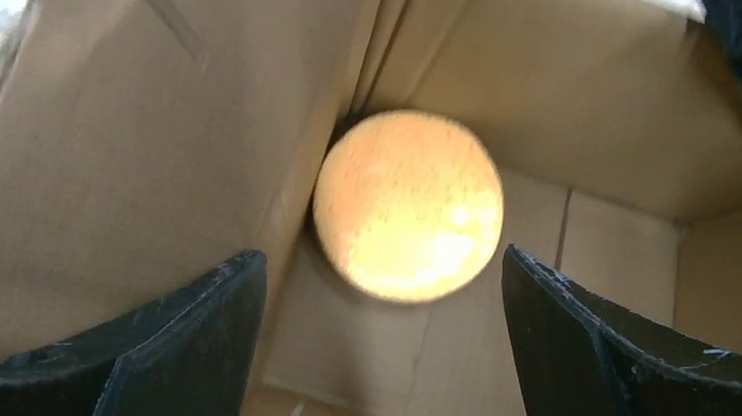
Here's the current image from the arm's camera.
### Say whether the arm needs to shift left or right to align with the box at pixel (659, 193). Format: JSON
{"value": "right"}

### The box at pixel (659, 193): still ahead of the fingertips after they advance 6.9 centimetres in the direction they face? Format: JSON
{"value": true}

